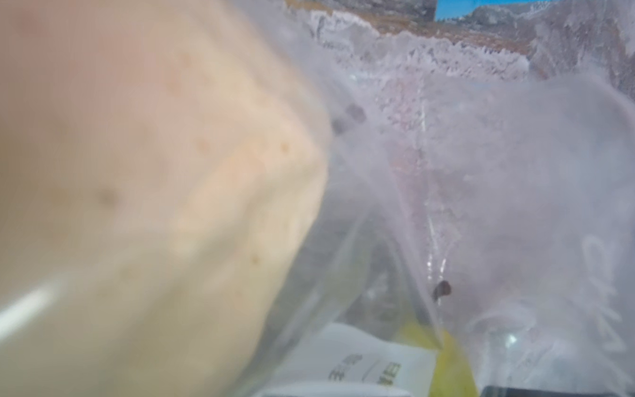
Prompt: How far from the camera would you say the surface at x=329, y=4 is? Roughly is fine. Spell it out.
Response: four inches

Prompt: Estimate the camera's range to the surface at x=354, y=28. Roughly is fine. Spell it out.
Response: four inches

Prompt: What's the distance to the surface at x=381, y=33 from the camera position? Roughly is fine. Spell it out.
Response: four inches

